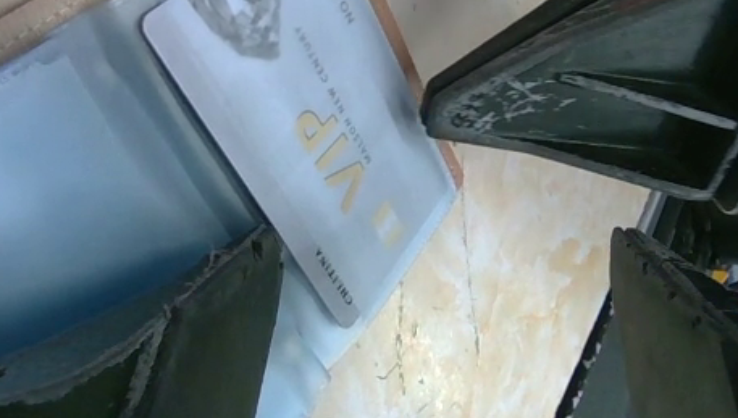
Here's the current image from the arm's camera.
* **the surface at 459,231 depth estimate (cm):** 23
* **range to the surface at 37,42 (cm):** 12
* **the surface at 619,212 vs the surface at 651,66 closest:** surface at 651,66
* **range the surface at 643,351 to the surface at 651,66 (cm):** 8
* **the surface at 680,158 range from camera (cm):** 18
* **the surface at 37,42 distance from the surface at 459,231 (cm):** 14
* **measured depth of the surface at 207,234 (cm):** 14
* **the surface at 643,351 distance from viewpoint (cm):** 12
